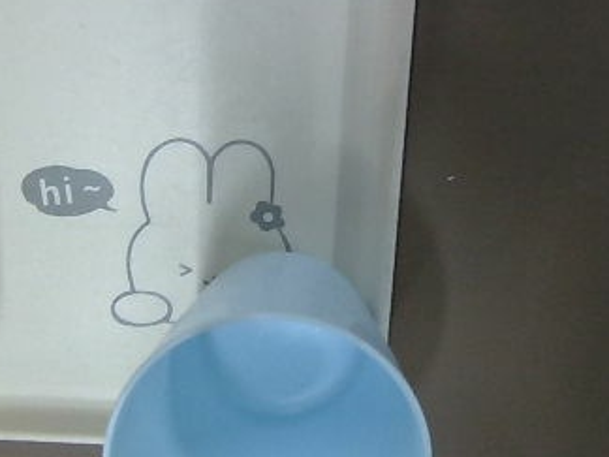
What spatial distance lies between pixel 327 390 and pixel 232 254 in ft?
0.179

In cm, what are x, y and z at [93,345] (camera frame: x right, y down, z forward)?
(-6.9, 3.8, 29.0)

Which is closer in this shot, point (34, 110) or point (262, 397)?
point (34, 110)

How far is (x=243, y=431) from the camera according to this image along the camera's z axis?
0.899 feet

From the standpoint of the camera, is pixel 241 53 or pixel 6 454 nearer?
pixel 241 53

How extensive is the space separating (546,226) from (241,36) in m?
0.114

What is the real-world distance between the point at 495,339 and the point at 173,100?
0.130 m

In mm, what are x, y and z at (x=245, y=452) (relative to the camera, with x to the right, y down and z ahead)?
(-18, 67, 266)

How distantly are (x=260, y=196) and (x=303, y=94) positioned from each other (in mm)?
35

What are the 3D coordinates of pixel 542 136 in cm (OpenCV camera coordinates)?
(7.5, -2.9, 27.1)

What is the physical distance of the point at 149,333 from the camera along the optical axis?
28.9 centimetres

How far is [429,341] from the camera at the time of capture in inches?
11.39

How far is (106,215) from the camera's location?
0.913 ft

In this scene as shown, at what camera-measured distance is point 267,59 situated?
265mm

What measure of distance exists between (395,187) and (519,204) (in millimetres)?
43

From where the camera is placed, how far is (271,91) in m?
0.267

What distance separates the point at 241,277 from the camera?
0.250 metres

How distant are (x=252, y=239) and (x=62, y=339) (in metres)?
0.071

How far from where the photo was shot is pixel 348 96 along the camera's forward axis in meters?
0.267

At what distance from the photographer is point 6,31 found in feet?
0.864
